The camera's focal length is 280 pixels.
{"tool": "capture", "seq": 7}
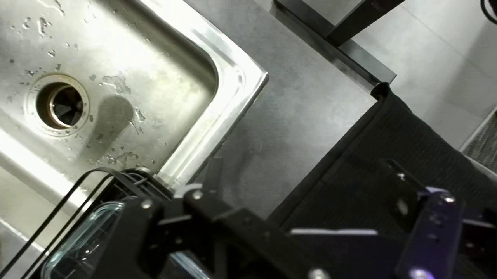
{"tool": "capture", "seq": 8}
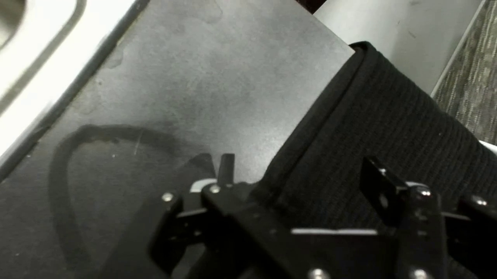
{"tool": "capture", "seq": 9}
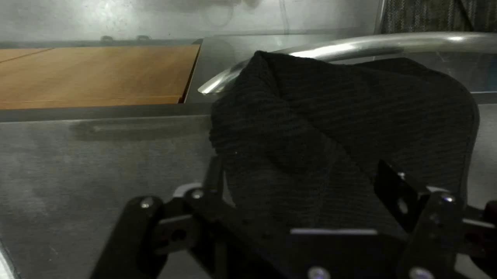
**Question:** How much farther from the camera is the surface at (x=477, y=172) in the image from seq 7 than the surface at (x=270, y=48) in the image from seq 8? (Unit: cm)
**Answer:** 18.7cm

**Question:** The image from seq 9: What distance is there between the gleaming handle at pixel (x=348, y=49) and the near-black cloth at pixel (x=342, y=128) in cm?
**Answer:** 10.7cm

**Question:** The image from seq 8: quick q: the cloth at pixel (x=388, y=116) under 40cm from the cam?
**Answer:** yes

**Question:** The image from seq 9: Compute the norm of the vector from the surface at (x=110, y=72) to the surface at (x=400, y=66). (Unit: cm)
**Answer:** 48.7cm

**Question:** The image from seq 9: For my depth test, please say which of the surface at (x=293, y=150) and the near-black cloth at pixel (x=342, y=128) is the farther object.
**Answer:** the near-black cloth at pixel (x=342, y=128)

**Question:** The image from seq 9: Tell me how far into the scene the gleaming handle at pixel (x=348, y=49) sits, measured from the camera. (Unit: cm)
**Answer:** 31.9cm

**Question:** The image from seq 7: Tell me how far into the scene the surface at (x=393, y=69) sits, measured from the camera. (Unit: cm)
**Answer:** 124.6cm

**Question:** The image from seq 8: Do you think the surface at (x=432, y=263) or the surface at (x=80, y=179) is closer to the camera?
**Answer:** the surface at (x=432, y=263)

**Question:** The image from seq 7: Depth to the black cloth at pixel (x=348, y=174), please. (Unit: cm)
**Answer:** 38.6cm

